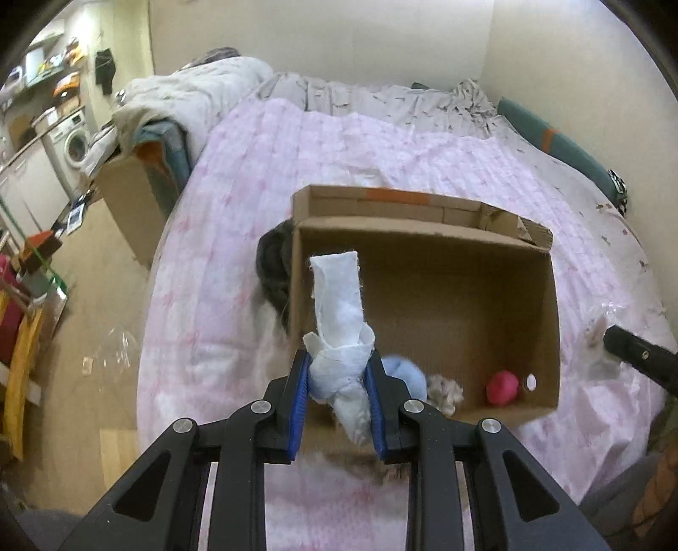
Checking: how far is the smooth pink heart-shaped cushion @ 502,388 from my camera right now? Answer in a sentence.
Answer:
From the viewpoint of this photo, the smooth pink heart-shaped cushion @ 502,388 is 24.8cm away.
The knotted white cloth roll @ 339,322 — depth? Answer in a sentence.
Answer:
The knotted white cloth roll @ 339,322 appears at a camera distance of 10.2cm.
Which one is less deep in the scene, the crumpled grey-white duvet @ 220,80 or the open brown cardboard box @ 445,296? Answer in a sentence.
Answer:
Of the crumpled grey-white duvet @ 220,80 and the open brown cardboard box @ 445,296, the one in front from the camera's view is the open brown cardboard box.
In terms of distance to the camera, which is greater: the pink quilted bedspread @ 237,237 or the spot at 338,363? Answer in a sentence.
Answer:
When the pink quilted bedspread @ 237,237 and the spot at 338,363 are compared by camera distance, the farther is the pink quilted bedspread @ 237,237.
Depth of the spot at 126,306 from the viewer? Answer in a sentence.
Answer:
Looking through the camera, the spot at 126,306 is about 84.9cm away.
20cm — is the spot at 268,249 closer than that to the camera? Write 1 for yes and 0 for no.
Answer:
0
